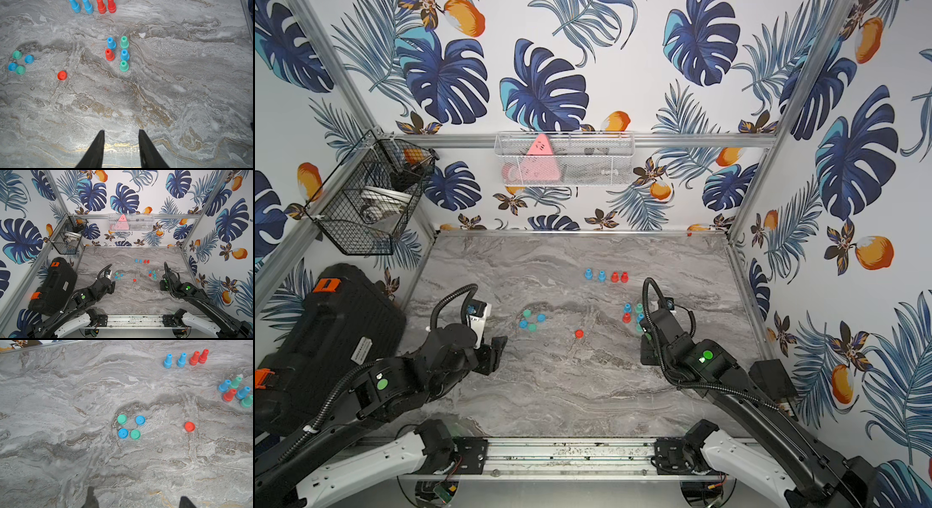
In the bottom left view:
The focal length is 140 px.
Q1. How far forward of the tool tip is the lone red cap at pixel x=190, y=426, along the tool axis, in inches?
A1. 10.4

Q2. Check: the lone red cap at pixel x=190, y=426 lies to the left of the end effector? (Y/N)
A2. N

